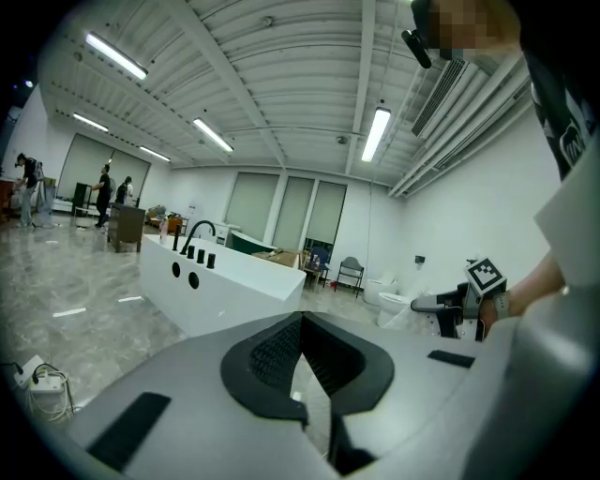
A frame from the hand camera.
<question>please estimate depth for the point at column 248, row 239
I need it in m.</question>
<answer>roughly 3.430 m</answer>
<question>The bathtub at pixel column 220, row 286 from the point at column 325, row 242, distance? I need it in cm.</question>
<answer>roughly 320.1 cm</answer>
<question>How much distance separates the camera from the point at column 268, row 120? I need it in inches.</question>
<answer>roughly 87.5 in</answer>
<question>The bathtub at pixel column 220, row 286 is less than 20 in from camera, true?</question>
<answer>no</answer>
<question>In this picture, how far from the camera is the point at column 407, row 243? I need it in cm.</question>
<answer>roughly 276.4 cm</answer>
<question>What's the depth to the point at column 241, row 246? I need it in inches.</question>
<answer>roughly 127.6 in</answer>
